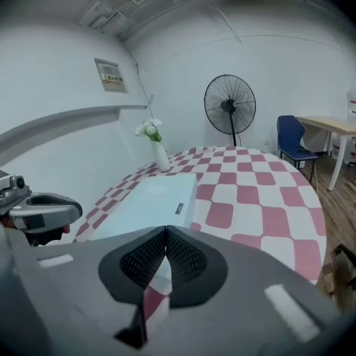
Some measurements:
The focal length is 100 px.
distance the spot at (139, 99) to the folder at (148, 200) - 176.0 cm
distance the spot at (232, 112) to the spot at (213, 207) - 140.7 cm
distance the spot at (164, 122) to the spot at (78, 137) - 136.6 cm
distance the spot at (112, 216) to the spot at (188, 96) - 181.2 cm
